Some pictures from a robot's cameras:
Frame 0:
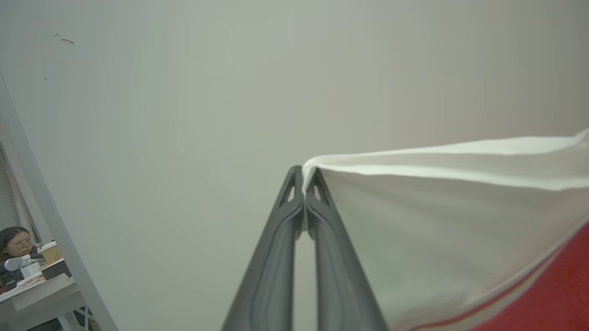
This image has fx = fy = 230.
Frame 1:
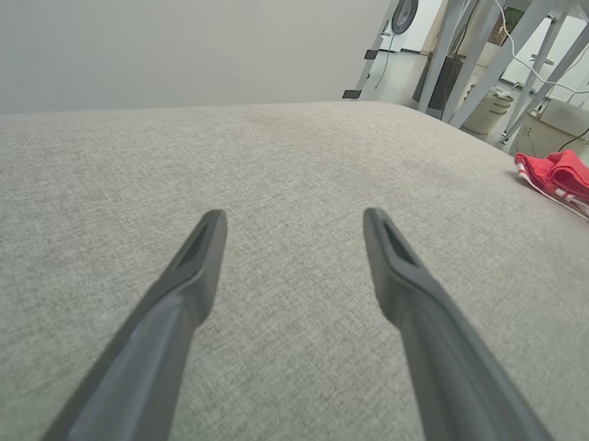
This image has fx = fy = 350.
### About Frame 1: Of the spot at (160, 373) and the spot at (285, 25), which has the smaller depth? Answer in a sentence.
I'd say the spot at (160, 373).

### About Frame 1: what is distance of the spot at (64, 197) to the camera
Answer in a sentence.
It's 146 millimeters away.

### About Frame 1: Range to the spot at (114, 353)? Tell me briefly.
Close to 62 millimeters.

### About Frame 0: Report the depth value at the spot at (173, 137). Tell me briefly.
Looks like 348 millimeters.

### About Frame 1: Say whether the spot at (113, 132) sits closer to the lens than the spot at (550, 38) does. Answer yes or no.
yes

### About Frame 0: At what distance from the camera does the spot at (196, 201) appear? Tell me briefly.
373 millimeters, roughly.

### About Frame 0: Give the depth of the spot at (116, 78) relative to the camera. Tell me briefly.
Roughly 338 millimeters from the viewpoint.

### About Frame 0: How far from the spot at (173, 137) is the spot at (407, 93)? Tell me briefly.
391 millimeters or so.

